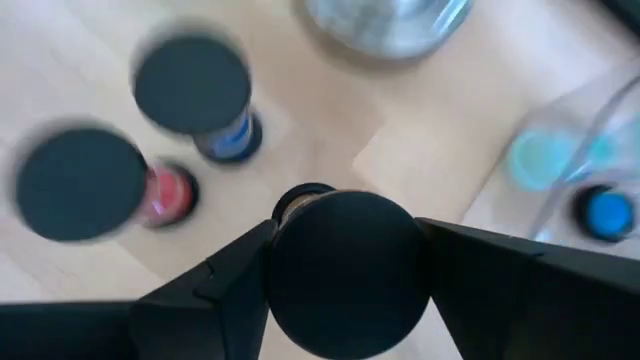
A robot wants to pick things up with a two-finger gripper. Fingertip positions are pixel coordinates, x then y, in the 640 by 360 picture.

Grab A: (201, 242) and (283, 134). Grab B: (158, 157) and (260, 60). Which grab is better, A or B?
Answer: B

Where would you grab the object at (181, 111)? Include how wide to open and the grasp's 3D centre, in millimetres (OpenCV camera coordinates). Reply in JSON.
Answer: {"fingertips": [[147, 144], [267, 69]], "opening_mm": 69, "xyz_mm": [-54, -36, 160]}

